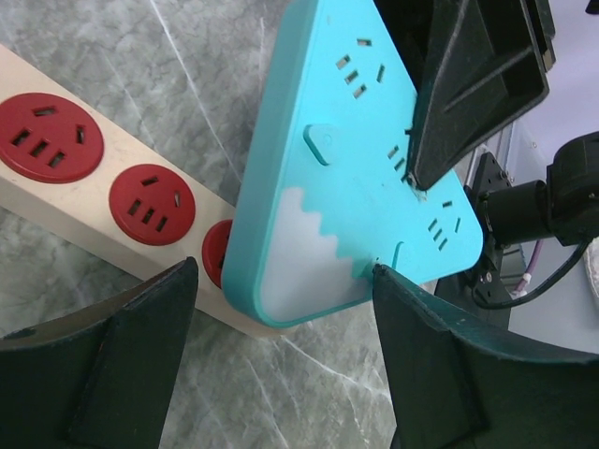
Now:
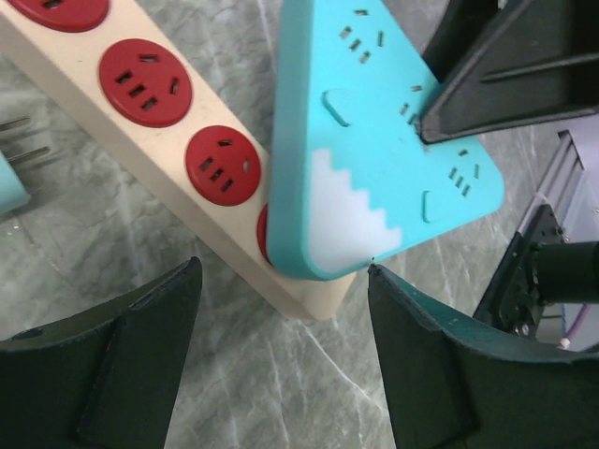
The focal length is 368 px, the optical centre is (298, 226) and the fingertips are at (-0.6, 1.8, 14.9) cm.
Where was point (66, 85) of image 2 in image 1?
out of view
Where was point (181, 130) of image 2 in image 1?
[98, 179]
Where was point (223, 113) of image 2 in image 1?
[141, 151]
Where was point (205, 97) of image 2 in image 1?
[118, 139]
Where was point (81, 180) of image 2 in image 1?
[11, 255]
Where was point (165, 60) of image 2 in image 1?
[64, 109]
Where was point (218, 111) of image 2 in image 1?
[136, 150]
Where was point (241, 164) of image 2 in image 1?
[171, 198]
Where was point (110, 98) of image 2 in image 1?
[11, 163]
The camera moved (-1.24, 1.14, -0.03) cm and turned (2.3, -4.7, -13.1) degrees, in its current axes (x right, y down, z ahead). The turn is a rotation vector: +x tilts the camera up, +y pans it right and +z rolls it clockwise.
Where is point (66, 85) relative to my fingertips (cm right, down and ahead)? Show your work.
In image 1: out of view, so can't triangulate
Depth by eye ≈ 13.6 cm
Right of the camera ≈ -8.7 cm
Down from the camera ≈ -5.3 cm
Offset = (right, down, depth) - fingertips = (-8.7, -5.3, 13.6) - (-0.6, 1.8, 14.9) = (-8.1, -7.1, -1.3) cm
Would the fingertips close on that exact spot? no
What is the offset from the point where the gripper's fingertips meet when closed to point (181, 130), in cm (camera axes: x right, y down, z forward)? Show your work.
In image 1: (98, 179)
Lens distortion: small
Corrected for the turn = (98, 179) rotated by (-2.3, 4.7, 13.1) degrees = (150, 157)
Parallax in x = 150 - 181 = -31 px
Pixels from centre = 150 - 298 = -148 px
Depth = (focal length · move right - pixels from centre · move ahead) / parallax = (368 · (-1.24) - (-148) · (-0.03)) / (-31) = (-456.32 - 4.44) / (-31) = -460.76 / (-31) = 14.9 cm
Right of the camera = (x - centre x) · depth / focal length = (181 - 298) · 14.9 / 368 = -4.7 cm
Down from the camera = (y - centre y) · depth / focal length = (130 - 226) · 14.9 / 368 = -3.9 cm
Offset = (right, down, depth) - fingertips = (-4.7, -3.9, 14.9) - (-0.6, 1.8, 14.9) = (-4.1, -5.7, 0.0) cm
Would the fingertips close on that exact spot? no
